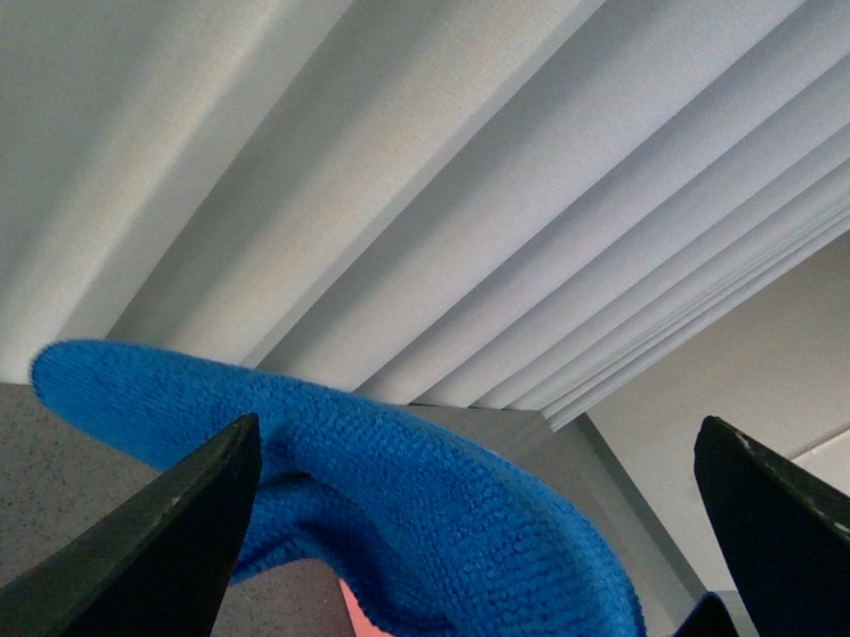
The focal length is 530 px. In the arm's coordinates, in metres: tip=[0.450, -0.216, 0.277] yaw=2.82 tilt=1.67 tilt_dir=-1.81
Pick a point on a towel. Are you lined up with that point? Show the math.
Towel: at (449, 543)
Where the gripper would land if lowered vertically: (386, 521)
Gap right in the image ~ 0.003 m
Gap up in the image ~ -0.016 m
Image right, in the arm's axes = (cos(yaw), sin(yaw)) = (cos(2.82), sin(2.82)) = (-0.949, 0.316)
Image up, in the arm's axes = (-sin(yaw), cos(yaw)) = (-0.316, -0.949)
Move = gap right * image right + gap up * image up = 0.003 * (-0.949, 0.316) + (-0.016) * (-0.316, -0.949) = (0.002, 0.016) m
New position = tip + move = (0.450, -0.216) + (0.002, 0.016) = (0.452, -0.200) m
Length of the move = sqrt(0.002**2 + 0.016**2) = 0.016 m
Lined up (within 0.02 m)? 0.016 < 0.02, so yes
